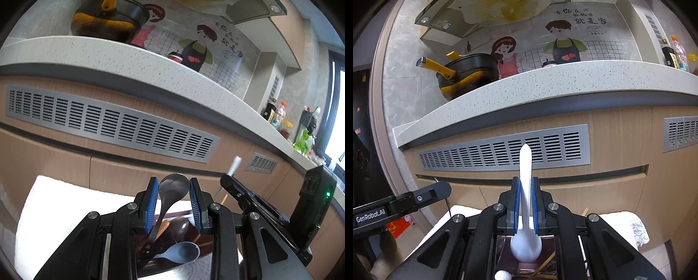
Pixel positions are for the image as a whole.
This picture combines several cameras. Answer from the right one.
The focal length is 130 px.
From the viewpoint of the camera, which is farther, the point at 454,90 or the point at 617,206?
the point at 454,90

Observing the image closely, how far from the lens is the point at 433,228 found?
0.291m

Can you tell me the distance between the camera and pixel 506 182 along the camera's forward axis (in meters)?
0.325

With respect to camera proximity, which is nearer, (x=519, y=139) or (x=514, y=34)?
(x=519, y=139)

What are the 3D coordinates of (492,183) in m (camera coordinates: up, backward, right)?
(-0.100, -0.340, -0.085)

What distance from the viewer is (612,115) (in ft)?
0.644

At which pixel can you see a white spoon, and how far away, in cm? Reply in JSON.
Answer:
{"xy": [526, 189], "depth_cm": 10.7}

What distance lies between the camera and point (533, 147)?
0.260m

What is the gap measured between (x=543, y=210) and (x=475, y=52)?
106.4 centimetres

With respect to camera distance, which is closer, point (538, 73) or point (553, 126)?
point (538, 73)

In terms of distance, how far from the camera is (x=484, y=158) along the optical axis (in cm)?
30.4

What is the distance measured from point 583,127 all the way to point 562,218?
192 millimetres

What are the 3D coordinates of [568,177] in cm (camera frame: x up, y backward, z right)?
(-7.0, -27.2, 9.4)

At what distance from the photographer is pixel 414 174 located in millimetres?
486

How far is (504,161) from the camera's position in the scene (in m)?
0.290

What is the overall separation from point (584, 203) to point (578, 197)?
26mm

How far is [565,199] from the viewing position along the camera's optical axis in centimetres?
27.8

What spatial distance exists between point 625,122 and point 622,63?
10.8 cm
